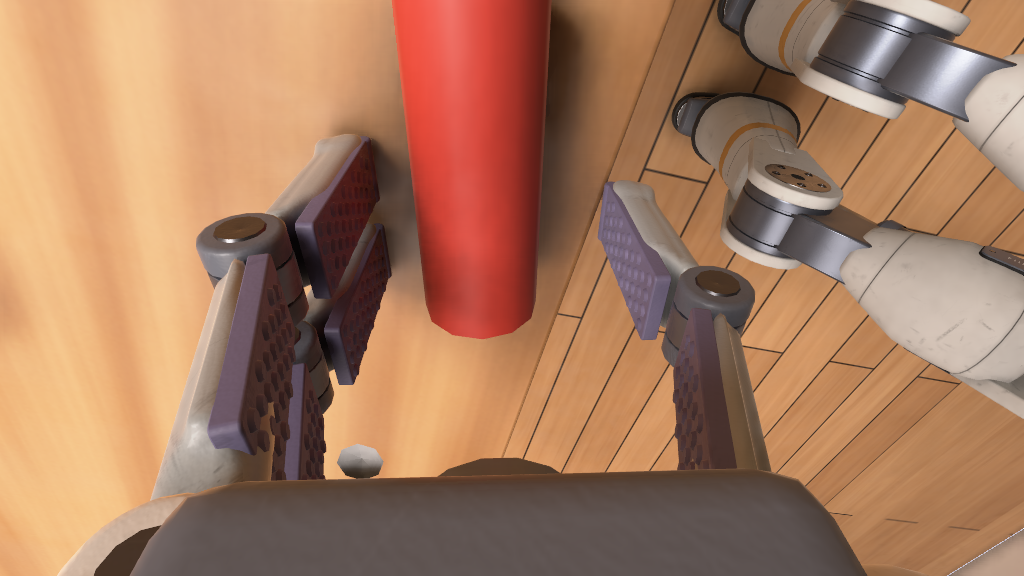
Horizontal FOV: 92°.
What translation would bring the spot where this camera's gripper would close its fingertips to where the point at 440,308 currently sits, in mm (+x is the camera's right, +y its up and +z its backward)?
(-14, -19, 1)

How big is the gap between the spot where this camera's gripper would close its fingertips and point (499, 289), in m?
0.016

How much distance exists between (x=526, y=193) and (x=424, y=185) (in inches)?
0.91

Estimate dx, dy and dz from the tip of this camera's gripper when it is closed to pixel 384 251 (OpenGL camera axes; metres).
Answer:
(-0.033, -0.002, -0.016)

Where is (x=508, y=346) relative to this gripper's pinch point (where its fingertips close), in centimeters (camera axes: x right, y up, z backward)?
(0.4, -3.4, -4.6)

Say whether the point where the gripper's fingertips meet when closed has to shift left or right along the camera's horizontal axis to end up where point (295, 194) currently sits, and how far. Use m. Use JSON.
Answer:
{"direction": "left", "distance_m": 0.039}

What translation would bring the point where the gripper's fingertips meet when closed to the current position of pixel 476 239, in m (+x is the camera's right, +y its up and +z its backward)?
(-0.003, -0.002, 0.018)

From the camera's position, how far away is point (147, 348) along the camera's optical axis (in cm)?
17.4

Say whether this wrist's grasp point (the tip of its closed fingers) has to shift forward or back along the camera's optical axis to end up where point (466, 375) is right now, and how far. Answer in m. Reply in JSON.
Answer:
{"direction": "forward", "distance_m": 0.054}

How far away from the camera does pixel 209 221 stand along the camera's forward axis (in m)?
0.145

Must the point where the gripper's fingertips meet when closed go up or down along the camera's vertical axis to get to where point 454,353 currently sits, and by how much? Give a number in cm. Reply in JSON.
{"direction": "down", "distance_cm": 3.7}

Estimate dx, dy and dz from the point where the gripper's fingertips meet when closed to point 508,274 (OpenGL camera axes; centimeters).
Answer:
(0.4, -1.0, 0.9)

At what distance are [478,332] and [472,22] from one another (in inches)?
2.87

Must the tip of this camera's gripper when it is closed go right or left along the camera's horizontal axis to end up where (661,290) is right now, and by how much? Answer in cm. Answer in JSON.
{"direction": "right", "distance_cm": 3.7}

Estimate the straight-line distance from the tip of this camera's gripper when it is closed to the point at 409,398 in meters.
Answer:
0.090

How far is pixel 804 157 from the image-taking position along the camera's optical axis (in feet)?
1.951

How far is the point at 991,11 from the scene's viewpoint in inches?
30.76

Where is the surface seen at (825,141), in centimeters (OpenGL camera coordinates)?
(56.9, 26.6, -90.1)

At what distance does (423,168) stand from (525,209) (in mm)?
25

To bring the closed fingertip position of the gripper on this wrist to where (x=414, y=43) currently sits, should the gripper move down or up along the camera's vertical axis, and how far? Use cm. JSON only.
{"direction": "up", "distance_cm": 3.3}
